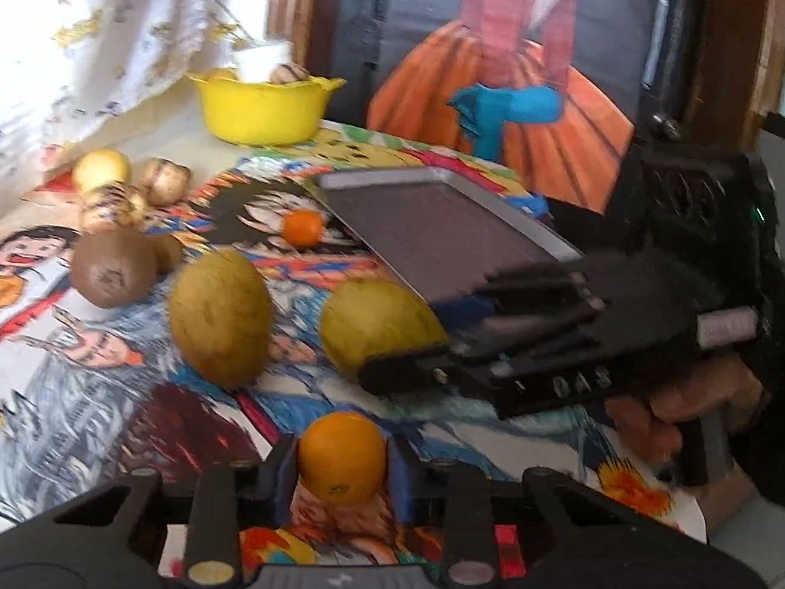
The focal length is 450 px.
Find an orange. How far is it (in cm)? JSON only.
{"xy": [342, 451], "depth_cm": 13.7}
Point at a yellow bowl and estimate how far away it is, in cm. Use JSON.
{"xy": [246, 114], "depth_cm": 51.8}
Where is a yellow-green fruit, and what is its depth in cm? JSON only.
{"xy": [219, 306], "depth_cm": 19.2}
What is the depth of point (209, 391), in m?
0.21
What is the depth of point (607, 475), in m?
0.19
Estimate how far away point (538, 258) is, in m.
0.39
